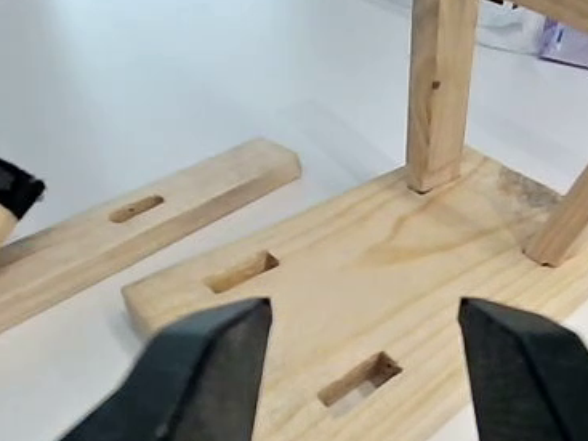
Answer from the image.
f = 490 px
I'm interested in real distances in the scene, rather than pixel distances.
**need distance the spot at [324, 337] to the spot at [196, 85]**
13.3 inches.

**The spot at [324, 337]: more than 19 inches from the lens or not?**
No.

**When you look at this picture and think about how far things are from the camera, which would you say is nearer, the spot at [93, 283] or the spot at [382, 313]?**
The spot at [382, 313].

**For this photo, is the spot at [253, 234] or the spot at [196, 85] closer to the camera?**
The spot at [253, 234].

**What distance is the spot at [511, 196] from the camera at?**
11.0 inches.

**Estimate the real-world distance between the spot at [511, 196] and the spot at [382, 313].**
5.0 inches.

